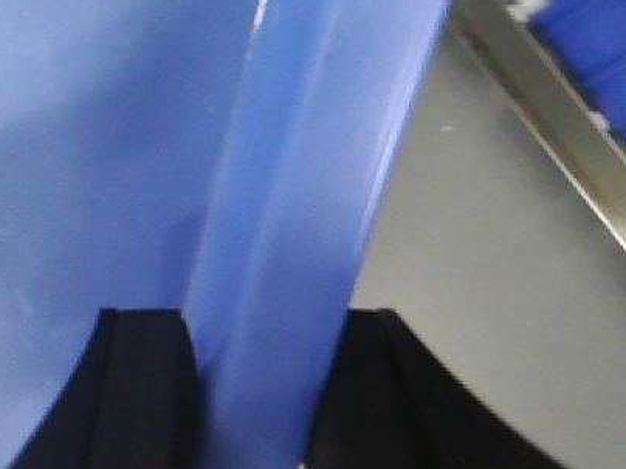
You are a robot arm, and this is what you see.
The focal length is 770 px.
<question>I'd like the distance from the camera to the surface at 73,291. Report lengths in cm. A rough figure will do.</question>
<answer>Its depth is about 16 cm.</answer>
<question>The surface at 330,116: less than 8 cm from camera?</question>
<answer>No.</answer>
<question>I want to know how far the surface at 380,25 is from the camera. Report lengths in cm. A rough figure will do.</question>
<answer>10 cm from the camera.</answer>
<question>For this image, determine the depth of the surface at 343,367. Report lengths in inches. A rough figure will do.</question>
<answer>The surface at 343,367 sits about 4 in away.</answer>
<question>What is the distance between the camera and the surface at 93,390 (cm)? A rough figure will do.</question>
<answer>I'd say 9 cm.</answer>
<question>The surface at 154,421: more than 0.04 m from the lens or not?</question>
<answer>Yes.</answer>
